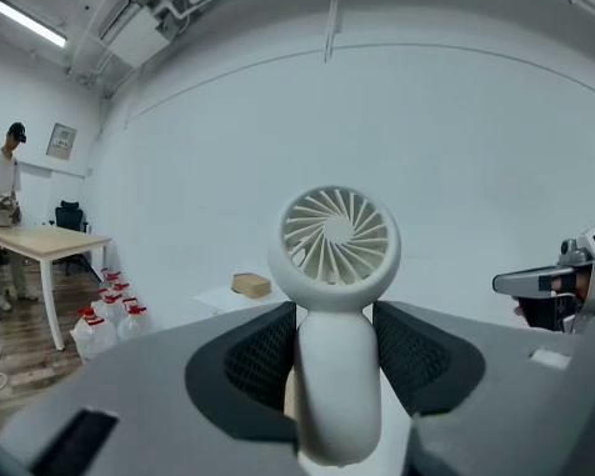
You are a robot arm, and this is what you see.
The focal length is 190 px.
[request] Who's farther from the camera here, the point at (216, 149) or the point at (226, 295)?
A. the point at (226, 295)
B. the point at (216, 149)
[reply] B. the point at (216, 149)
[request] Find the depth of the point at (423, 279).
A. 25 inches
B. 14 inches
[reply] A. 25 inches
[request] depth check: the point at (384, 104) vs the point at (265, 70), which is farther
A. the point at (265, 70)
B. the point at (384, 104)
[reply] A. the point at (265, 70)
[request] Determine the distance from the point at (369, 34) to the point at (280, 69).
A. 46 inches
B. 189 inches
C. 22 inches
D. 93 inches
[reply] C. 22 inches
[request] What's the camera depth reading for the point at (280, 69)?
A. 34 inches
B. 16 inches
C. 23 inches
[reply] A. 34 inches
[request] what depth is the point at (369, 34) at
A. 25 inches
B. 13 inches
C. 88 inches
D. 47 inches
[reply] A. 25 inches
[request] Can you measure the point at (384, 104) to the point at (226, 295)?
A. 41 inches
B. 60 inches
[reply] A. 41 inches
